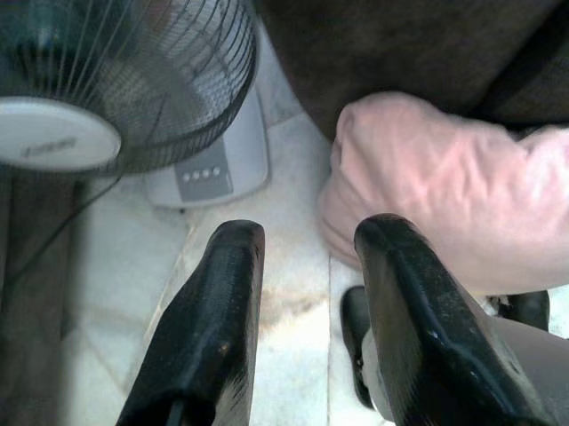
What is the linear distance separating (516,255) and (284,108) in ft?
1.47

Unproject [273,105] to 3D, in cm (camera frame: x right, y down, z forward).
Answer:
(-2.6, -19.4, 67.5)

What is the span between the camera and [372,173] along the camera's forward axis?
1.321 feet

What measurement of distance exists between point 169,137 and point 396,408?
30.8 cm

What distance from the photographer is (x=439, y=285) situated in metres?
0.07

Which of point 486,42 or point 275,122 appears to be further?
point 275,122

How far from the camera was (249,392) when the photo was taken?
6.9 cm

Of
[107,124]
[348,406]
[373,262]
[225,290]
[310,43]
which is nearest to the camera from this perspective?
[225,290]

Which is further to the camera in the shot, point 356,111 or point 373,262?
point 356,111

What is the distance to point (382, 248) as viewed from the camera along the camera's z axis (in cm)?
8.0

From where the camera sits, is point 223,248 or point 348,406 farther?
point 348,406

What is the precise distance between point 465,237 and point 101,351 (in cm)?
66.5

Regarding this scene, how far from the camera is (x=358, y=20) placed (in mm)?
297

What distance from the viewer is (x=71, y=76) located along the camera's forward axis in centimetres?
22.5

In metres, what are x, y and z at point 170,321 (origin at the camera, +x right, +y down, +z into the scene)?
(-0.020, 0.019, 0.060)

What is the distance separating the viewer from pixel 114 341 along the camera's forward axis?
0.68 m

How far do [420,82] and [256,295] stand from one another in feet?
1.24

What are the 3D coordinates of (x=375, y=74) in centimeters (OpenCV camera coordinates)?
(9.4, -14.1, 38.0)

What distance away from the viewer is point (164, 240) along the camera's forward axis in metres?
0.69

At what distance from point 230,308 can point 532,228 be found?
406 mm

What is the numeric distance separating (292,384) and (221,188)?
362mm

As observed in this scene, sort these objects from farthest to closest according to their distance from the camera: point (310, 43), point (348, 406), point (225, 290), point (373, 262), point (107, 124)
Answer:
point (348, 406), point (310, 43), point (107, 124), point (373, 262), point (225, 290)

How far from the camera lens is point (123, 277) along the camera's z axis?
0.70 metres
